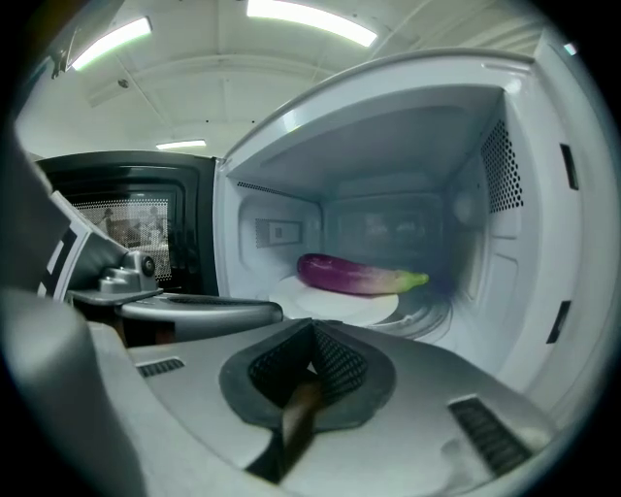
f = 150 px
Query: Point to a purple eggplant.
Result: <354, 274>
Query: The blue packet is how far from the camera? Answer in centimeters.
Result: Not in view.
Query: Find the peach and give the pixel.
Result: No peach visible.
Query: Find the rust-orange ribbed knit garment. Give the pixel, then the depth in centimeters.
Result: No rust-orange ribbed knit garment visible.
